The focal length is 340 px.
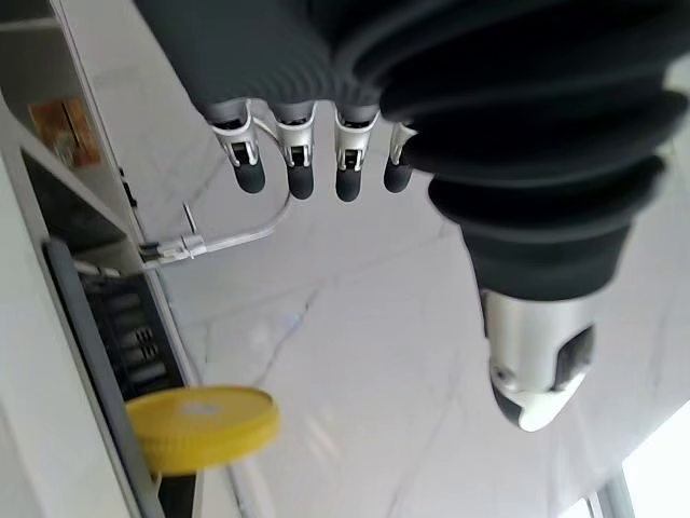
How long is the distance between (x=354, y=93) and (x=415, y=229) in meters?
0.817

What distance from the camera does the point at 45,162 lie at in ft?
0.775

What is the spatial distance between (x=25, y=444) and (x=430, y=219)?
849 mm

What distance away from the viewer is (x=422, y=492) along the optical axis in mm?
836

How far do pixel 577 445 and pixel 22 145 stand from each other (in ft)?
4.262

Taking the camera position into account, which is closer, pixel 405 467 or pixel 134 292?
pixel 134 292

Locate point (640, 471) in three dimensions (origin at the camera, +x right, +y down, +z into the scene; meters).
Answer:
(0.993, 0.661, 1.145)

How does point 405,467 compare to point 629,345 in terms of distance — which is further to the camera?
point 629,345

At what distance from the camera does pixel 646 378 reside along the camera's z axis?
1.070m

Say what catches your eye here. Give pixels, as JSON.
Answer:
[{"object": "yellow disc", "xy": [199, 428]}]

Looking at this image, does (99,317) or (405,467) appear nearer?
(99,317)

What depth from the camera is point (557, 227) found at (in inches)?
2.72

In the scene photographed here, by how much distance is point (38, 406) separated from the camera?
0.163 meters

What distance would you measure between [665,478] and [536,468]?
26.57 inches

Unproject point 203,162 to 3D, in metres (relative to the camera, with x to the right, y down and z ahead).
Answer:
(-0.314, -0.246, 0.716)

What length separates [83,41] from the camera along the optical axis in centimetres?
64.9

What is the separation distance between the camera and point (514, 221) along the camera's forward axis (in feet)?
0.237

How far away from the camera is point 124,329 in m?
0.497
